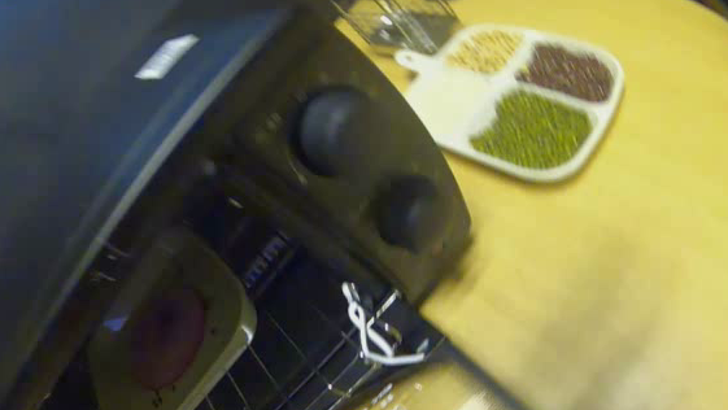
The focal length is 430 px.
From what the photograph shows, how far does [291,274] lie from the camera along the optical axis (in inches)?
9.26

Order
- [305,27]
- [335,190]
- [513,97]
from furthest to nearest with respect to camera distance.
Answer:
[513,97] → [335,190] → [305,27]

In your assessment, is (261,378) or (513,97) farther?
(513,97)

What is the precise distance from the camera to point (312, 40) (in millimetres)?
138

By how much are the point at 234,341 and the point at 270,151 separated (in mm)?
113

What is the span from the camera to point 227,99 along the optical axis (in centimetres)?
12.4

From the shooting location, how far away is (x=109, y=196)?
0.12 metres

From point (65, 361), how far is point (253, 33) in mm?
152

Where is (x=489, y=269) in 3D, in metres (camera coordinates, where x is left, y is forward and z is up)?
(-0.081, 0.252, -0.040)

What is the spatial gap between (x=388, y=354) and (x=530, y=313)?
0.10 metres

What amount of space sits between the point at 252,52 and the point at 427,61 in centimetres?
26.5

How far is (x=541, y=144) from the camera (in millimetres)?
266

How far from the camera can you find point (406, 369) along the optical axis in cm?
20.2

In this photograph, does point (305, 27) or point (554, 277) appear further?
point (554, 277)

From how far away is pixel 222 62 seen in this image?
128mm

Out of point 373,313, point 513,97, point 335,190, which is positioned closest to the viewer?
point 335,190

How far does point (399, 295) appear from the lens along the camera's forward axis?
217mm

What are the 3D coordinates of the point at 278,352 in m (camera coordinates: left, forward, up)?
(0.044, 0.210, -0.091)

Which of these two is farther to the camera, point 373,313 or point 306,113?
point 373,313

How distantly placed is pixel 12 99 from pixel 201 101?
1.090 feet

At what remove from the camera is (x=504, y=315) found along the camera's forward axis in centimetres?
23.2

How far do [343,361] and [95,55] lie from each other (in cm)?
39.1

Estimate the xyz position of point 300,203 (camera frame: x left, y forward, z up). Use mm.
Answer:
(24, 158, 1)
